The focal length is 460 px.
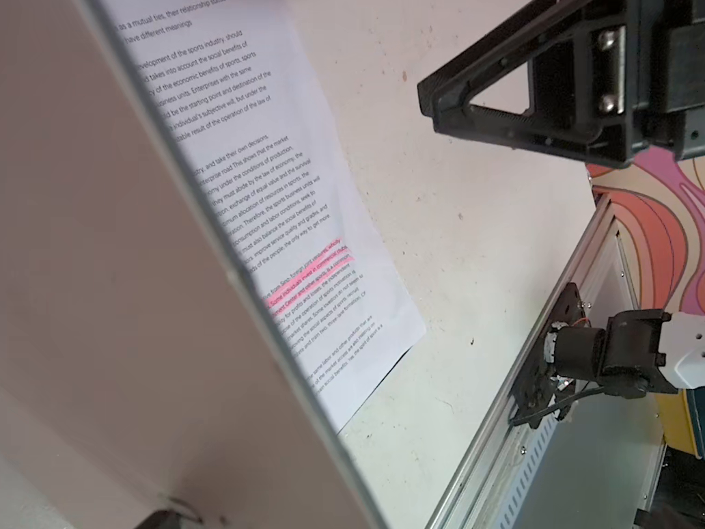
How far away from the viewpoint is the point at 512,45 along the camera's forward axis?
186 mm

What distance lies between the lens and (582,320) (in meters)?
0.61

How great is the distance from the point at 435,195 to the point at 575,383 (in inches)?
13.72

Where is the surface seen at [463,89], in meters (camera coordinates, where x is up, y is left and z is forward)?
(0.070, -0.049, 0.195)

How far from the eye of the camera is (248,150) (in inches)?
12.12

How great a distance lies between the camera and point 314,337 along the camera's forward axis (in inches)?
13.20

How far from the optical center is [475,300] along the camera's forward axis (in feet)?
1.55

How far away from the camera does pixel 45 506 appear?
23.4 cm

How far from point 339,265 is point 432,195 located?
0.428 feet

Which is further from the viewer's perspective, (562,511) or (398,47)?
(562,511)

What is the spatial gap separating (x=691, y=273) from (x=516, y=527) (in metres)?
0.51

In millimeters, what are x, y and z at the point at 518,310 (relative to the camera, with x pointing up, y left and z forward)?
(-52, -201, 527)

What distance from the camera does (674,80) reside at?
16.2 cm

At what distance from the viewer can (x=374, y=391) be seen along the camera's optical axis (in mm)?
374

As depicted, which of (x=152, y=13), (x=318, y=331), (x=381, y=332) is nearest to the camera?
(x=152, y=13)

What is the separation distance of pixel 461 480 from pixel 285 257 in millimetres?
287

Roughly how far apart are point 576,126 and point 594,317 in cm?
56.7

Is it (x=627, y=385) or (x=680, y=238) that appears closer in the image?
(x=627, y=385)

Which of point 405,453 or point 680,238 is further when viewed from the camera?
point 680,238

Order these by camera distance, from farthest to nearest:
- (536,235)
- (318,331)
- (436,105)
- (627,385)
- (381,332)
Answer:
(536,235) → (627,385) → (381,332) → (318,331) → (436,105)

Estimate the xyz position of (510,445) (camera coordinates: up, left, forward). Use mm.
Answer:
(-196, -185, 506)

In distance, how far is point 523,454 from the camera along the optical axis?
52.0 centimetres

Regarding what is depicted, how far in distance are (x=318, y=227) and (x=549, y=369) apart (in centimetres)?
37.2
